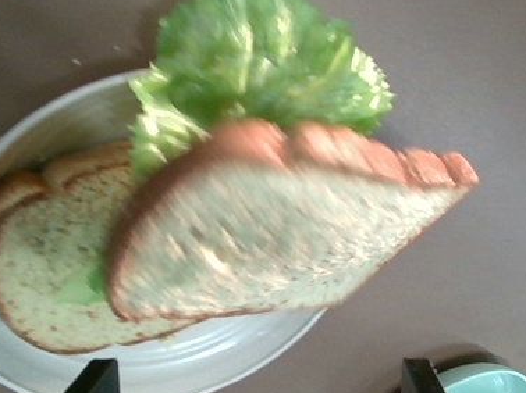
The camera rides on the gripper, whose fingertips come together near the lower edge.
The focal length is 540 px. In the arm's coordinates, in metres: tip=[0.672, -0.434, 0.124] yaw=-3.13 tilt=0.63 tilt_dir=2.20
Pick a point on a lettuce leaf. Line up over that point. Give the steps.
Lettuce leaf: at (240, 53)
Where the gripper would land: (214, 270)
Error right in the image ~ 0.032 m
Error up in the image ~ 0.064 m
Image right, in the arm's axes = (cos(yaw), sin(yaw)) = (cos(-3.13), sin(-3.13)) = (-1.000, -0.012)
Image up, in the arm's axes = (-sin(yaw), cos(yaw)) = (0.012, -1.000)
Move = error right * image right + error up * image up = 0.032 * (-1.000, -0.012) + 0.064 * (0.012, -1.000) = (-0.031, -0.064) m
Target = tip + move = (0.672, -0.434) + (-0.031, -0.064) = (0.641, -0.498) m
Length of the move = sqrt((-0.031)**2 + (-0.064)**2) = 0.071 m
Already lined up (within 0.02 m)? 0.071 >= 0.02, so no
